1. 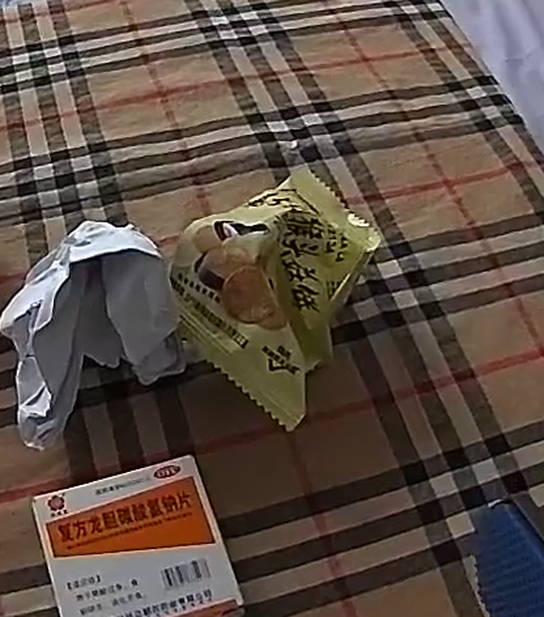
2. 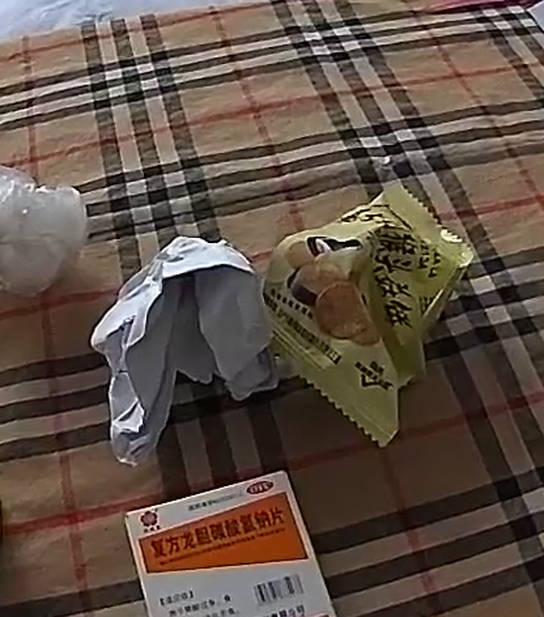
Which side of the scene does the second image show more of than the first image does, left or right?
Left.

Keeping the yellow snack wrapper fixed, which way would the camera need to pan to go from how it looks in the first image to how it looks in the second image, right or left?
Left.

